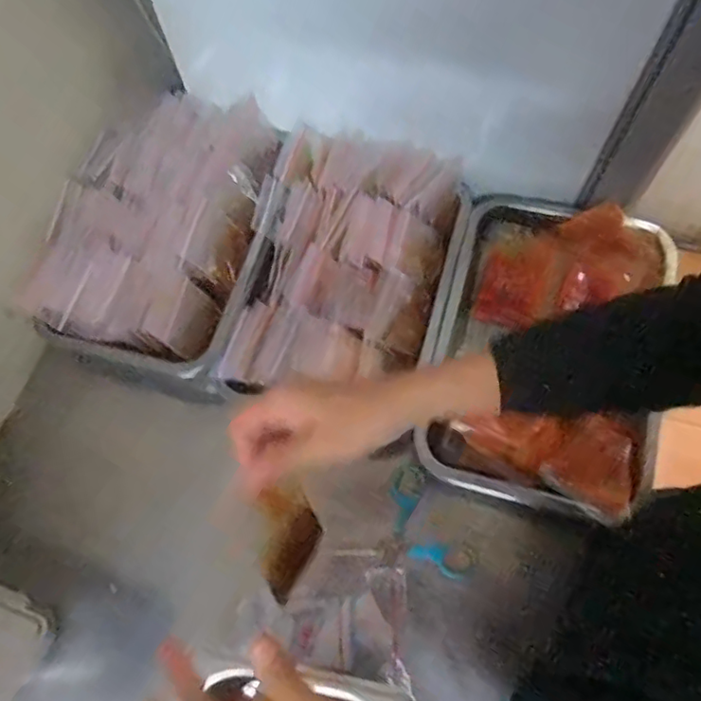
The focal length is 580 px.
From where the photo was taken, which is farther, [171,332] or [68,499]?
[68,499]

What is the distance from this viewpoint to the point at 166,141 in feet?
2.04

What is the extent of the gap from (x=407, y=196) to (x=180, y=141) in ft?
0.85

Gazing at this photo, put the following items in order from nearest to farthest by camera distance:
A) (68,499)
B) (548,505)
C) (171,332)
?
(548,505) < (171,332) < (68,499)

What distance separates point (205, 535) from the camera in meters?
0.71

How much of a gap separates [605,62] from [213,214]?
0.40m

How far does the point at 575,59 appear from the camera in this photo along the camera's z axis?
0.52 metres

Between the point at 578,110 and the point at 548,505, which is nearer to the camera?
the point at 548,505

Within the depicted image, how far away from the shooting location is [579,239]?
0.59 metres

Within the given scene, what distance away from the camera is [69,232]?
58.0cm

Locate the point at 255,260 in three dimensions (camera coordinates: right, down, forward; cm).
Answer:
(-9.8, -9.3, 59.5)

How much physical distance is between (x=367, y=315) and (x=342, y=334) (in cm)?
3.4

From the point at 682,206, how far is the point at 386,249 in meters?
1.11

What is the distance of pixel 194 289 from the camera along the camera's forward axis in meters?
0.58

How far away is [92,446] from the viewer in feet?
2.14

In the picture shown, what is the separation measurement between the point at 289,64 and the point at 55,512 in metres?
0.54

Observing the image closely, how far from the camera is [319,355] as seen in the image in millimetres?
532

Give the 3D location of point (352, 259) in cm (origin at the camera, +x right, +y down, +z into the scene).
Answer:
(0.2, -9.3, 58.1)

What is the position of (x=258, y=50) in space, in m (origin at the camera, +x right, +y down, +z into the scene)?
(-0.100, -0.326, 0.617)

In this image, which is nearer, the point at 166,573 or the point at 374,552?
the point at 374,552

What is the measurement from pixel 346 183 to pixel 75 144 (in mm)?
306

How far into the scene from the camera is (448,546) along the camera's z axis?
0.55m

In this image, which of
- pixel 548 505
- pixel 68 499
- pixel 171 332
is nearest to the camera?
pixel 548 505
